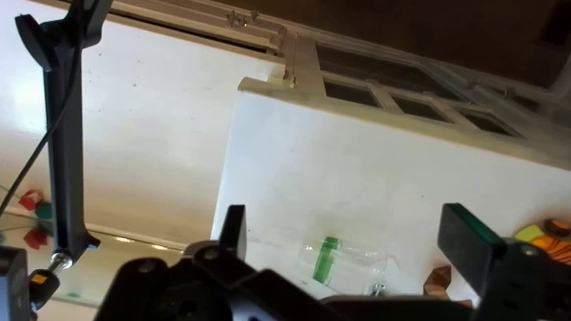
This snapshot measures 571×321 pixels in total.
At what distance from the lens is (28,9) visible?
0.613 m

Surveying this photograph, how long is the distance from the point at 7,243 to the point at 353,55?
1085 mm

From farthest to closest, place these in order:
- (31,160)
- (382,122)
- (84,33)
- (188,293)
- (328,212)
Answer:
(328,212) → (382,122) → (31,160) → (84,33) → (188,293)

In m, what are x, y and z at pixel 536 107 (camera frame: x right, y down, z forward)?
(0.852, -0.180, 1.258)

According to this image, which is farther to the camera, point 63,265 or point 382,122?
point 382,122

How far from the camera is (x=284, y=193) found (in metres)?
0.496

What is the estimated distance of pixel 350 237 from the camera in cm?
52.6

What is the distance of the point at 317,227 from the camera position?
520 millimetres

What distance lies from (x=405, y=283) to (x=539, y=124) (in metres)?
0.489

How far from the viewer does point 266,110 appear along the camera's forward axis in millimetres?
444

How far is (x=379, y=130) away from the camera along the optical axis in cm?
45.1

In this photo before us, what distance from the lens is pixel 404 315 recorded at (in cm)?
9.0

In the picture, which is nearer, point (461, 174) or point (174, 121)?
point (461, 174)

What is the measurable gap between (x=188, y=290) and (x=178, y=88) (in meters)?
0.595

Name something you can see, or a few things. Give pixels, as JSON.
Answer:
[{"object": "glass", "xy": [324, 260]}]

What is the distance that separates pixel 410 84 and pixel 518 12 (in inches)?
28.13

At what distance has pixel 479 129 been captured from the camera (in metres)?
0.621

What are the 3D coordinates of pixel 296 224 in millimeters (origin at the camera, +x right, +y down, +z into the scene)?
(16, 93, 520)
